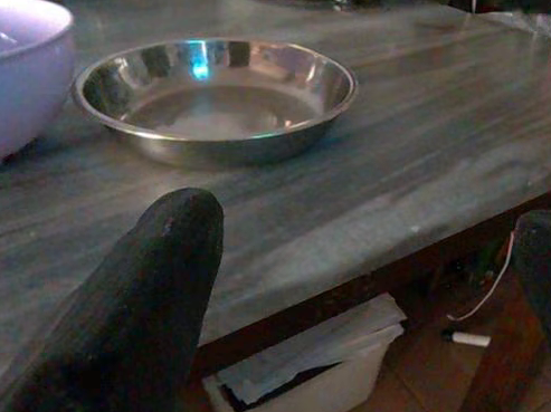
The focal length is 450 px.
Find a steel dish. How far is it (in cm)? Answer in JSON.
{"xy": [216, 97], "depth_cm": 27.8}
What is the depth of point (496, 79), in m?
0.36
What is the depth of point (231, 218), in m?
0.20
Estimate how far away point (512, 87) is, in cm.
34.9
